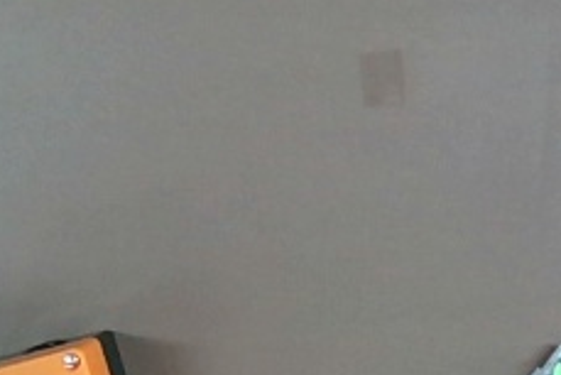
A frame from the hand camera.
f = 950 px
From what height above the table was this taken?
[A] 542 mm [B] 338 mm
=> [A] 542 mm
